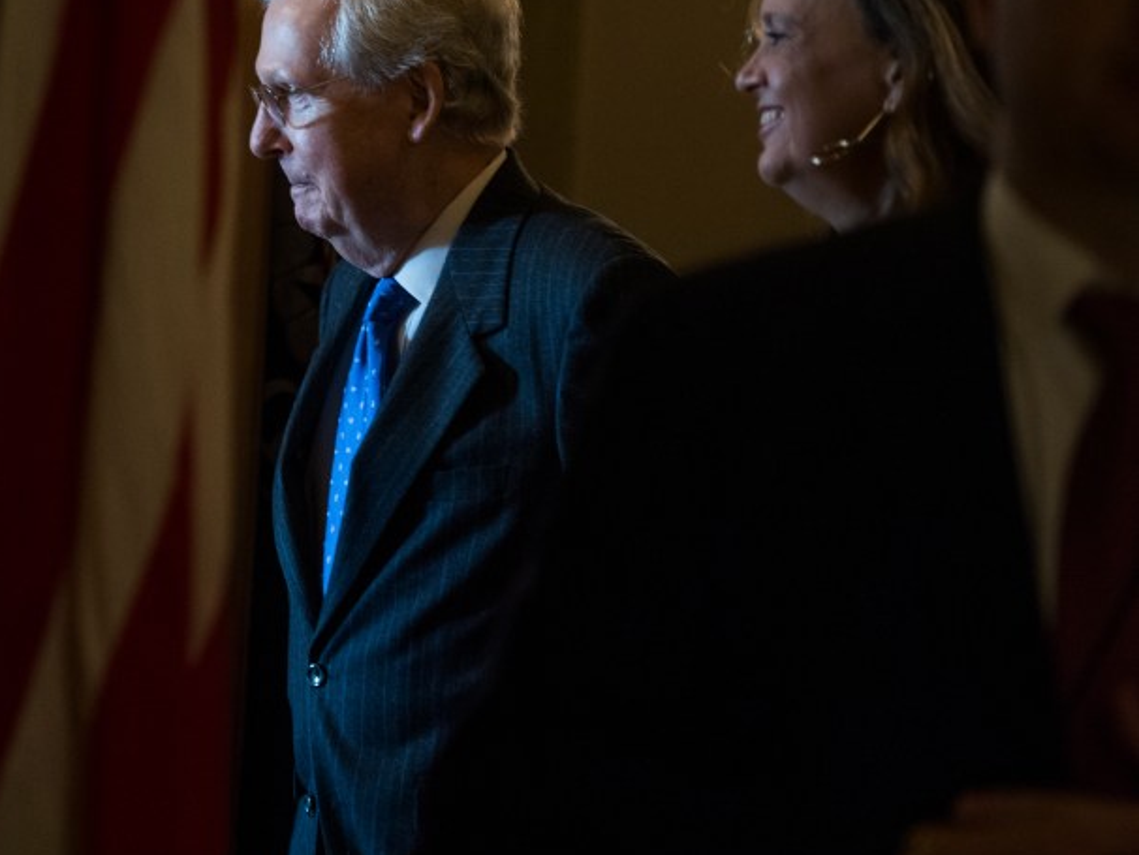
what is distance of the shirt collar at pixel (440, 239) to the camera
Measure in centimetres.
207.8
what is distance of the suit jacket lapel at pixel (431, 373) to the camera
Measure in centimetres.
198.4
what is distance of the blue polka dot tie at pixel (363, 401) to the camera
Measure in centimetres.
207.0
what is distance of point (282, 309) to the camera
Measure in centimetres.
270.5
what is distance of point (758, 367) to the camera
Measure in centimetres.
126.2
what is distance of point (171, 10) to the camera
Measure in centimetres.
149.0
